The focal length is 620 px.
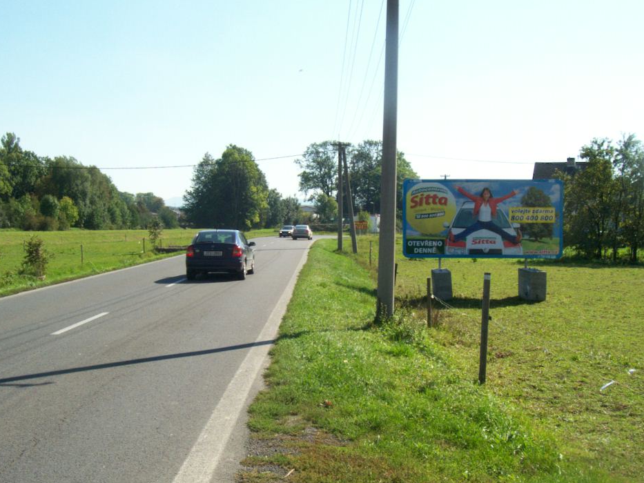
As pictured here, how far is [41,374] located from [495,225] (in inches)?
624

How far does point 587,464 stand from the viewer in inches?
204

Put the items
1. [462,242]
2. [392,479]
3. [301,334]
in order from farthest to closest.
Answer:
[462,242], [301,334], [392,479]

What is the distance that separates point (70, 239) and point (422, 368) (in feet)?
212

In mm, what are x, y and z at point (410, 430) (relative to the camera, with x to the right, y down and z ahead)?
(769, 1648, 5271)

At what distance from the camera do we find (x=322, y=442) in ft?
16.6

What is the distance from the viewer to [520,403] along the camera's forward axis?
769 cm

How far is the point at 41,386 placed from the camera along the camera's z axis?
6.93 m

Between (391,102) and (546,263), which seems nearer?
(391,102)

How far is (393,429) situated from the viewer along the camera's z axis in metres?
5.29

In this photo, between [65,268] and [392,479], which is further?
[65,268]

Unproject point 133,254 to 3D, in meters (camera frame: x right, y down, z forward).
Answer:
(-11.78, 0.82, 38.79)

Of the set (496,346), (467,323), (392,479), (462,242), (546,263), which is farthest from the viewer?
(546,263)

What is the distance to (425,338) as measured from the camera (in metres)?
10.2

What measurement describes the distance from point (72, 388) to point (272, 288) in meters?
11.0

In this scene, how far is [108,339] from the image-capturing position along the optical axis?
9817 millimetres

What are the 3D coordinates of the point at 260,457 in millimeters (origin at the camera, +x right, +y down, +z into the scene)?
(-479, 1690, 4748)

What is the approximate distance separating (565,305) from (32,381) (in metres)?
15.4

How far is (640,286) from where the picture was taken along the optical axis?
927 inches

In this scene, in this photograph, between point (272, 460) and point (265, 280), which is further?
point (265, 280)

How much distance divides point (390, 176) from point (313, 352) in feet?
13.5

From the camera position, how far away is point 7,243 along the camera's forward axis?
53.2 meters

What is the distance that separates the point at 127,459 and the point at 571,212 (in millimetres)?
40247
